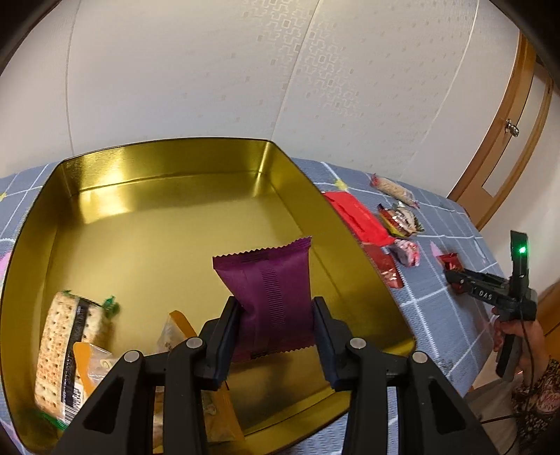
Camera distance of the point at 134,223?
17.8 cm

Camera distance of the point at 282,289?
10.1 cm

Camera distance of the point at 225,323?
8.9 cm

